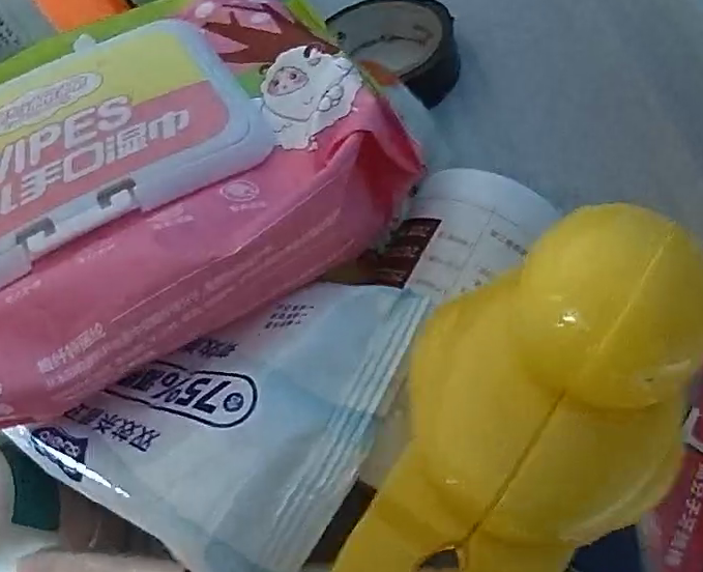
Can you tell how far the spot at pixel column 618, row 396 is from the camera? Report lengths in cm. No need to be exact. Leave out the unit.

8

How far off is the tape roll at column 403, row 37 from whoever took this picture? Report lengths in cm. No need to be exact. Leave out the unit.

22

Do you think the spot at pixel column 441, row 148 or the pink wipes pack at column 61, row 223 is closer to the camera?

pink wipes pack at column 61, row 223

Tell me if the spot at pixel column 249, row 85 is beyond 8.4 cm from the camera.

yes

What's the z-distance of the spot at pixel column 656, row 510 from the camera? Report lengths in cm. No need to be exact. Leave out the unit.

11

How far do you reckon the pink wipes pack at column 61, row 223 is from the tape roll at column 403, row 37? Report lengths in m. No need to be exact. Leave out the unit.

0.15

